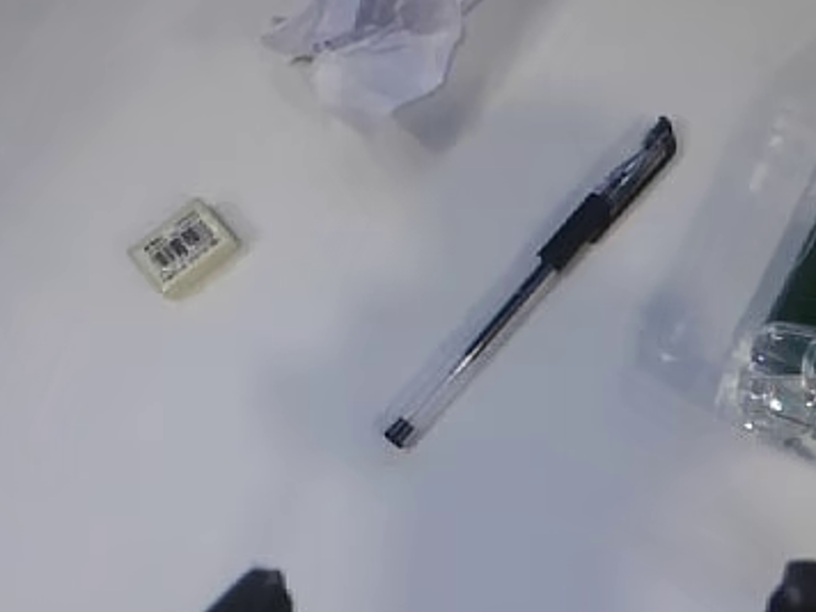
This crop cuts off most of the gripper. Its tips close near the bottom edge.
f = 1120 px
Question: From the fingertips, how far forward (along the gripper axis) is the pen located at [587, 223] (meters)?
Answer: about 0.277 meters

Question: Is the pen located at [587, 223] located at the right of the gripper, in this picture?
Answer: yes

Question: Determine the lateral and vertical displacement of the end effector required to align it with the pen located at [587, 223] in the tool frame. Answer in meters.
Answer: 0.028 meters to the right / 0.045 meters down

